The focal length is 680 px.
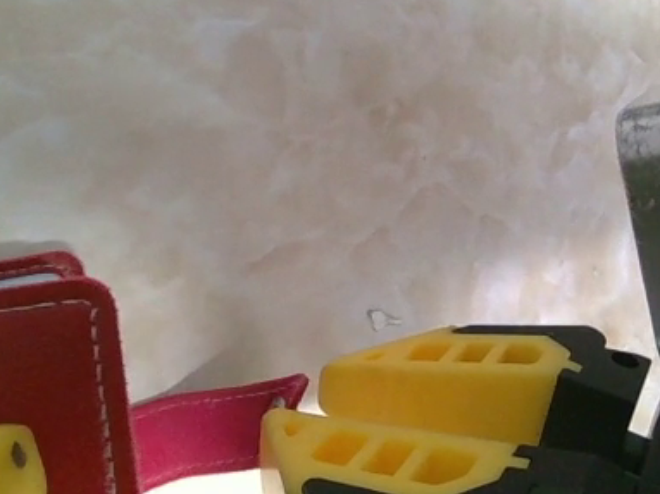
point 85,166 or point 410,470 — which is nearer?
point 410,470

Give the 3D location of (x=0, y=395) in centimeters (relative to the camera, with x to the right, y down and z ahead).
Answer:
(-6.1, 2.7, 13.0)

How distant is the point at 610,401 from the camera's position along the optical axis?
13.8 cm

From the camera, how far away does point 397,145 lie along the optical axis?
0.229 meters

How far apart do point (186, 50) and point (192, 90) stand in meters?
0.010

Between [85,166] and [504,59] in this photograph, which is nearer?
[85,166]

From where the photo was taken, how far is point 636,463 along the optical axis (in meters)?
0.140

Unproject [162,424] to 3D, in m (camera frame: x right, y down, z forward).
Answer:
(-0.041, 0.043, 0.171)

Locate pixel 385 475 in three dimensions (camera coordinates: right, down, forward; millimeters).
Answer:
(10, 40, 120)

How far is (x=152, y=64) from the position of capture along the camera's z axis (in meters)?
0.169

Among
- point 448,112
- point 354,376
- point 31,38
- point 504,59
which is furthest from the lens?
point 504,59

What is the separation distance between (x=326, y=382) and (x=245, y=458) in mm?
31

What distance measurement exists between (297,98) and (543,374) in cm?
10.6

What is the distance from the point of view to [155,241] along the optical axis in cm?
17.2

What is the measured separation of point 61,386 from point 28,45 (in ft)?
0.242

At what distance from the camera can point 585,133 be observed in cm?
31.7

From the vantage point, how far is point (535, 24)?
285 millimetres

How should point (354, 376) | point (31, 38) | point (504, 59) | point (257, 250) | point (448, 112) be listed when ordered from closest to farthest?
point (31, 38)
point (354, 376)
point (257, 250)
point (448, 112)
point (504, 59)

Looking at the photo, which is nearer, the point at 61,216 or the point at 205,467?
the point at 61,216

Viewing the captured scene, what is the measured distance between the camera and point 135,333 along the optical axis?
169mm

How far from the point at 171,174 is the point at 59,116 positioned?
0.030 m

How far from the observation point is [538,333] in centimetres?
16.4

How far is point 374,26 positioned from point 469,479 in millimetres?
154
